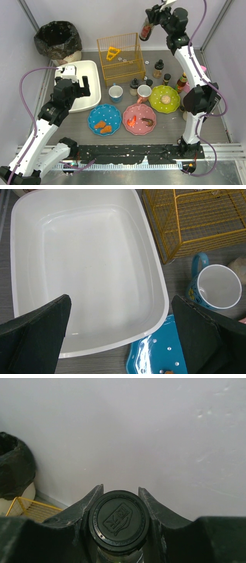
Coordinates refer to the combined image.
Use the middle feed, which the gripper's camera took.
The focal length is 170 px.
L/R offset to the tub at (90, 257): Left: 8.7 cm.
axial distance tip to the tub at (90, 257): 22.7 cm.
